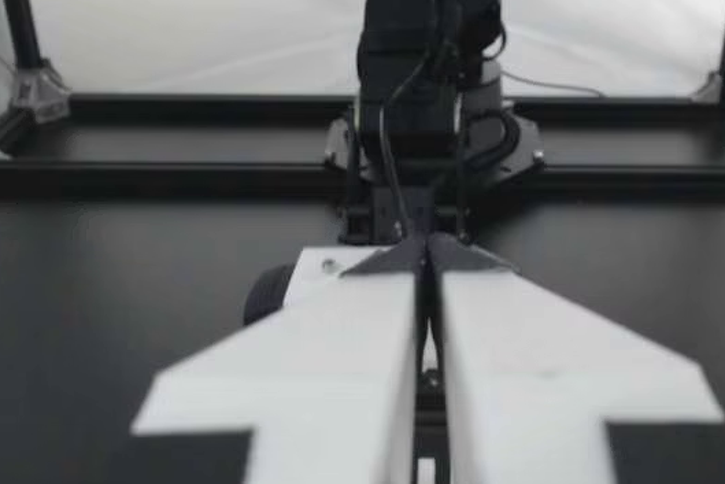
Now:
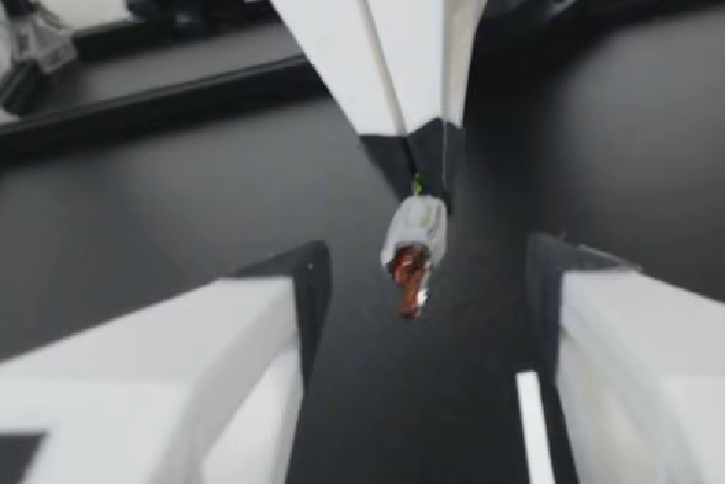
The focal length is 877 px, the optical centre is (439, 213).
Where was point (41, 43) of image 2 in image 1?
[40, 96]
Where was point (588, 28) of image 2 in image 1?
[524, 197]
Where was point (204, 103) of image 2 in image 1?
[184, 184]
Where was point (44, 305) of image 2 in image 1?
[12, 325]
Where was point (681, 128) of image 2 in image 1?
[584, 293]
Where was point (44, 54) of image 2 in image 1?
[40, 106]
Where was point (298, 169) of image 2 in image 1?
[260, 258]
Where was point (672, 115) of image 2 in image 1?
[578, 282]
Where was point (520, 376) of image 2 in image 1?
[421, 460]
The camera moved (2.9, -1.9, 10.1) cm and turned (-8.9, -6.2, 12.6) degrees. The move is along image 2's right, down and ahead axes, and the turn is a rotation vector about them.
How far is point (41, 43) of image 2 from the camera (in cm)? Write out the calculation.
Same point in image 1: (40, 96)
Lens distortion: small
With the camera's turn undone = (40, 96) rotated by (8.9, 6.2, -12.6) degrees = (111, 42)
Shift in x = 111 - 41 = 70 px
Pixels from centre = 111 - 439 = -328 px
Depth = (focal length * move right - pixels from centre * move ahead) / shift = (877 * 2.9 - (-328) * 10.1) / 70 = (2543.3 - (-3312.8)) / 70 = 5856.1 / 70 = 83.7 cm
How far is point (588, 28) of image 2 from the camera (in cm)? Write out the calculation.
Same point in image 1: (524, 197)
Lens distortion: small
With the camera's turn undone = (524, 197) rotated by (8.9, 6.2, -12.6) degrees = (602, 29)
Shift in x = 602 - 588 = 14 px
Pixels from centre = 602 - 439 = 163 px
Depth = (focal length * move right - pixels from centre * move ahead) / shift = (877 * 2.9 - 163 * 10.1) / 14 = (2543.3 - 1646.3) / 14 = 897 / 14 = 64.1 cm
